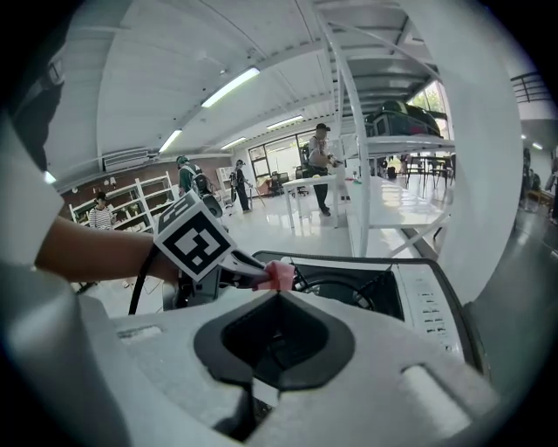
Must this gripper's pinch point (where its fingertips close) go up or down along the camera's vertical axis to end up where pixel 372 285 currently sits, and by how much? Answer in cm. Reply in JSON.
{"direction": "down", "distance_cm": 4.6}

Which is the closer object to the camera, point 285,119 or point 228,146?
point 285,119

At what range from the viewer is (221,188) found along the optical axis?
4.682 metres

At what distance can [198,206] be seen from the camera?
4.58 inches

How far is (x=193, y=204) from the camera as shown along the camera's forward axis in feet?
0.382

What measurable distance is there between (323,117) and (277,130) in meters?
1.776

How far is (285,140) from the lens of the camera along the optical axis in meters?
4.448

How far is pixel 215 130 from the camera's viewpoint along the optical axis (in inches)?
134.12

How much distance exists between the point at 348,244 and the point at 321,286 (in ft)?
4.919

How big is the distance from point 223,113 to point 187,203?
4.056 m

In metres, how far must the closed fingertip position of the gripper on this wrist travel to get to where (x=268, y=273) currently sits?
0.126

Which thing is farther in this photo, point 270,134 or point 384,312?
point 270,134

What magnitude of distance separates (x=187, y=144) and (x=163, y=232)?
5422mm

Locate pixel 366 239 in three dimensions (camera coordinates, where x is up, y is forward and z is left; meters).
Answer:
(-0.077, 0.604, -0.439)

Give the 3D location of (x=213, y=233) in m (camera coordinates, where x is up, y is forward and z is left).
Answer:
(-0.009, 0.129, 0.071)

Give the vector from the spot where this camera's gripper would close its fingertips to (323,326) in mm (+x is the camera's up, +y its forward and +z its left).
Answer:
(0, -50, -29)

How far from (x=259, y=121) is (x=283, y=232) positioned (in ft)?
11.809

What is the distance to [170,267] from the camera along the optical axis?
129 millimetres

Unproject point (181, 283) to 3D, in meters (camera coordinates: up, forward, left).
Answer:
(-0.076, 0.139, 0.129)

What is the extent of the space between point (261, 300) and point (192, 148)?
5.959 meters

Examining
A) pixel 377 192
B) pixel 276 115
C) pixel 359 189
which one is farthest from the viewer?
pixel 276 115

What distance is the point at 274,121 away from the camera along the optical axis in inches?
141.80

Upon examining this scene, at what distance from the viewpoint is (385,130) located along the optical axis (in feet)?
1.645

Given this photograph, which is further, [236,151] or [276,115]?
[236,151]

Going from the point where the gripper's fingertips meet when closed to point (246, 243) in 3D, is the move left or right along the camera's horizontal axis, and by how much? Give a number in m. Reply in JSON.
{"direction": "left", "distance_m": 0.589}

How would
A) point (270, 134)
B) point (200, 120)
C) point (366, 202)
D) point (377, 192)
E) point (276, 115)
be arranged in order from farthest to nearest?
point (270, 134) > point (276, 115) > point (200, 120) > point (377, 192) > point (366, 202)

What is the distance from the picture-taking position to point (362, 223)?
0.596 m
